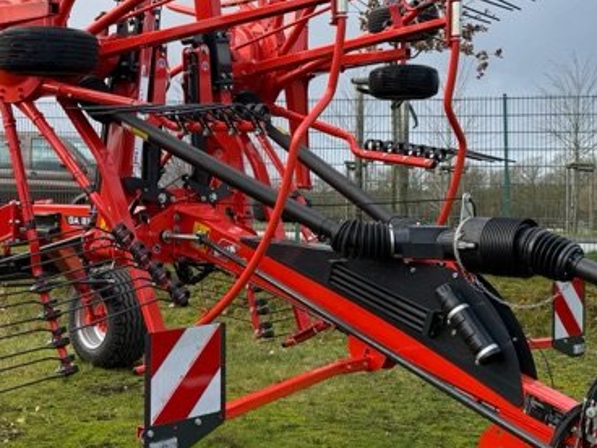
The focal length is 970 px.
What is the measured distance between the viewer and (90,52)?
14.2ft

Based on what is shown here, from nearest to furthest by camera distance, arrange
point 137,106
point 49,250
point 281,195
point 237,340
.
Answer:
1. point 281,195
2. point 137,106
3. point 49,250
4. point 237,340

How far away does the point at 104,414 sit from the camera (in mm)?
5941

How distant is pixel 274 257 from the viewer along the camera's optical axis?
3848mm

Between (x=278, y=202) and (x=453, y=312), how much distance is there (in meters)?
0.72

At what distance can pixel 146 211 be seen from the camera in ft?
15.9

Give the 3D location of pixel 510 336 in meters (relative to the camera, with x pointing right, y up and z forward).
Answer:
(0.71, -0.38, 3.33)

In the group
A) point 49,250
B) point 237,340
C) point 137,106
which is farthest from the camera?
point 237,340

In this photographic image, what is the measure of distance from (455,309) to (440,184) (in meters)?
10.7

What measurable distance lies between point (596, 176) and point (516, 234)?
8826mm

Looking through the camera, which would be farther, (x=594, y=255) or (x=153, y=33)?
(x=594, y=255)

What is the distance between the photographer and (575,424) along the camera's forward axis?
307 cm

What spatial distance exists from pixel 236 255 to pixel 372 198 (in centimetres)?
88

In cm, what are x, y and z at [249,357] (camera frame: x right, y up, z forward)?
(-39, -103, 759)

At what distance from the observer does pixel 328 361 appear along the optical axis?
7606 millimetres

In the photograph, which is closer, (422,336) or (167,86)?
(422,336)

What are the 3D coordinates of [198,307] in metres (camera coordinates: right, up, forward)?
(-0.98, -0.81, 9.53)

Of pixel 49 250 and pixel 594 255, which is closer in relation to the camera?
pixel 49 250

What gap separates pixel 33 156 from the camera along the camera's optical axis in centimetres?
1244

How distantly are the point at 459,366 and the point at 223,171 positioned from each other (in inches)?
50.0

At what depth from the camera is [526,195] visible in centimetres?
1168

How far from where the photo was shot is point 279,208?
3.43 meters

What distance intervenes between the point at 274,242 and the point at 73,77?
152 centimetres
